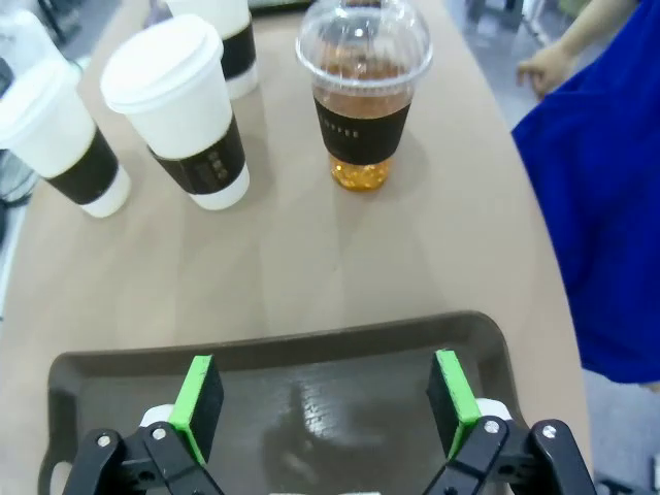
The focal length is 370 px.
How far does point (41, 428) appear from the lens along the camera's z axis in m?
0.262

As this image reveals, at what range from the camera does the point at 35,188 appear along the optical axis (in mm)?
379

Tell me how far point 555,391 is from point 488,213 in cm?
17.3

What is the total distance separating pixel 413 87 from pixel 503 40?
2.110 m

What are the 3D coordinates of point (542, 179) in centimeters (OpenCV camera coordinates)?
(23.9, -8.8, 37.0)

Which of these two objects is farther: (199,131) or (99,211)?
(99,211)

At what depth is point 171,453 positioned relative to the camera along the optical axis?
8.0 cm

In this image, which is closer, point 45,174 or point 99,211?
point 45,174

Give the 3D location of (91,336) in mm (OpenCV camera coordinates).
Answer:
(-227, 75, 299)

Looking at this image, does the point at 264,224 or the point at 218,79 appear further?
the point at 264,224

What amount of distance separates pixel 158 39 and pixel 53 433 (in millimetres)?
330

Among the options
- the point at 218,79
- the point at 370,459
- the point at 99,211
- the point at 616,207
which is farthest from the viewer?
the point at 99,211

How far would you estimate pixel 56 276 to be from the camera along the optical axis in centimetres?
32.7

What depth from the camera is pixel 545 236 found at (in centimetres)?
31.8

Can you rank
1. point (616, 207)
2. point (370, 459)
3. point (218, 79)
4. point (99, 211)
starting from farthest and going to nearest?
point (99, 211), point (616, 207), point (370, 459), point (218, 79)

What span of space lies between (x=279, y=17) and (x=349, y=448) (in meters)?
0.548

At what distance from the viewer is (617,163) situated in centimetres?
26.4

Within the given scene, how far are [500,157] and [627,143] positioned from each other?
13.8 cm

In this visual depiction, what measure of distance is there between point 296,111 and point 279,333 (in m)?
0.239

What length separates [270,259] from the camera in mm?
321

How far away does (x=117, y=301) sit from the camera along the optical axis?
12.27 inches

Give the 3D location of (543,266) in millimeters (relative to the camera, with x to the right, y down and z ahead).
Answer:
(196, 8, 306)

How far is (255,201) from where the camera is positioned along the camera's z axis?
1.131 ft
